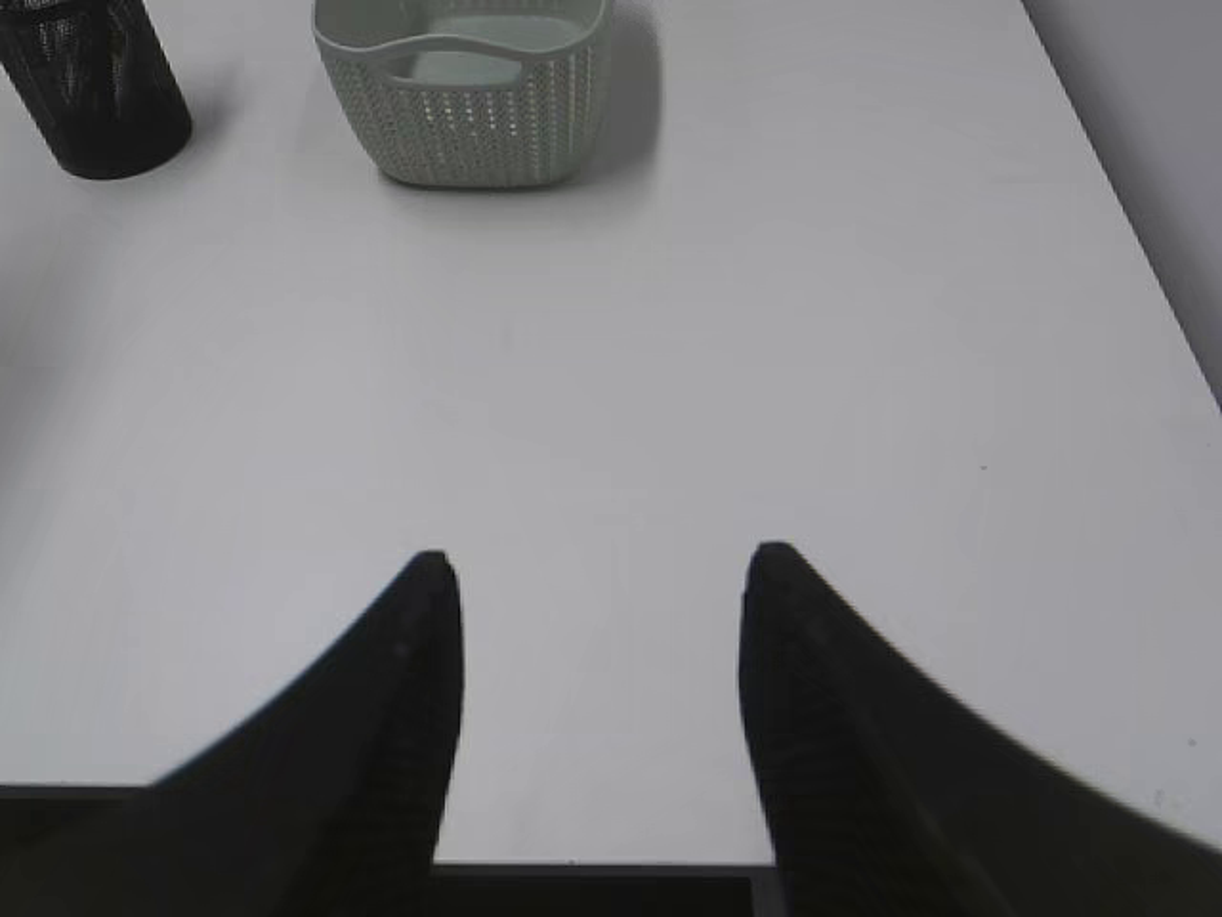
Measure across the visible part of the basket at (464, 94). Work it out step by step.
Real size ≈ 13.4 cm
Edges: (337, 93), (604, 93)
Size in pixels = 604 - 337 = 267 px
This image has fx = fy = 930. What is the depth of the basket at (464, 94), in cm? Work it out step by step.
Distance = focal length × real size / size in pixels = 930 × 13.4 / 267 = 46.7 cm
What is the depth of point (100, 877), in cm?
5.8
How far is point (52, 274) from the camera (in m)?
0.479
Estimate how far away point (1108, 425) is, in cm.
39.9
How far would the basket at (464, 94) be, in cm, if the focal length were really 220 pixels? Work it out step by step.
Distance = focal length × real size / size in pixels = 220 × 13.4 / 267 = 11.0 cm
